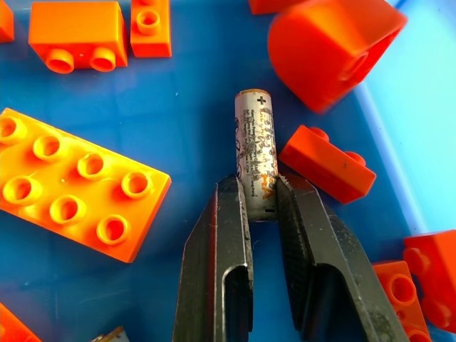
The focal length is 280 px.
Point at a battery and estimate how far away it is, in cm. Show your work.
Pixel: (254, 149)
Edge pixels: (236, 156), (276, 153)
Size in pixels = sqrt((276 - 236)^2 + (156 - 153)^2) = 40 px
Real size: about 1.3 cm
Distance = focal length * real size / size in pixels = 280 * 1.3 / 40 = 9.1 cm
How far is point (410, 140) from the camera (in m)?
0.115
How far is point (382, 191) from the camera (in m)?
0.108
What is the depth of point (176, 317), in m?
0.053
